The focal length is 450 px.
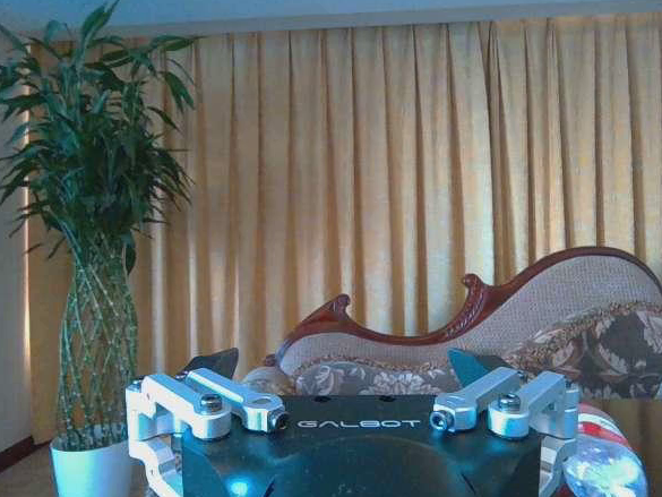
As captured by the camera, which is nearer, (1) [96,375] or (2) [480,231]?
(1) [96,375]

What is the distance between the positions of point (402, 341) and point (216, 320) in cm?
111.6

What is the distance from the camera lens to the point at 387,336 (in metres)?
1.924

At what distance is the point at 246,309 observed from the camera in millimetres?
2489

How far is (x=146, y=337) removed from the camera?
248.4 centimetres

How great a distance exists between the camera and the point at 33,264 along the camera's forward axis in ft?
8.206

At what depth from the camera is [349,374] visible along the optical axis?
1.650 m

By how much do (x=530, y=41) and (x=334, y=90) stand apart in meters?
1.127

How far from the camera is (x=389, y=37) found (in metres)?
2.502

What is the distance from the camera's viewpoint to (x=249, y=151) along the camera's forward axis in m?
2.510

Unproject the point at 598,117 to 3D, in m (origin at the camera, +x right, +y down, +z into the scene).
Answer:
(1.476, -0.726, 2.482)

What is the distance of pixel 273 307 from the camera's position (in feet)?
8.146

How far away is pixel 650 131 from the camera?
8.084ft

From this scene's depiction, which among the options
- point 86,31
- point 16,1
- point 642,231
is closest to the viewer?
point 86,31

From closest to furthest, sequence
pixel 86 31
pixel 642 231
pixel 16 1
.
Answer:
pixel 86 31 < pixel 16 1 < pixel 642 231

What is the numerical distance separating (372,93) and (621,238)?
5.177 feet

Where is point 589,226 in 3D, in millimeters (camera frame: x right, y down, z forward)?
(1419, -118, 2465)

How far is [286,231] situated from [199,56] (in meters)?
1.126

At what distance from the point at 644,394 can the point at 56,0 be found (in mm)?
2931

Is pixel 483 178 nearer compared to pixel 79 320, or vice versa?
pixel 79 320

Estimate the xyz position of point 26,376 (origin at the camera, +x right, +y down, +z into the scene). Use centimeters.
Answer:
(-173.1, 72.8, 247.0)

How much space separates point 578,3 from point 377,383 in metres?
2.141

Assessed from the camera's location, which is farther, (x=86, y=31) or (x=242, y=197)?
(x=242, y=197)
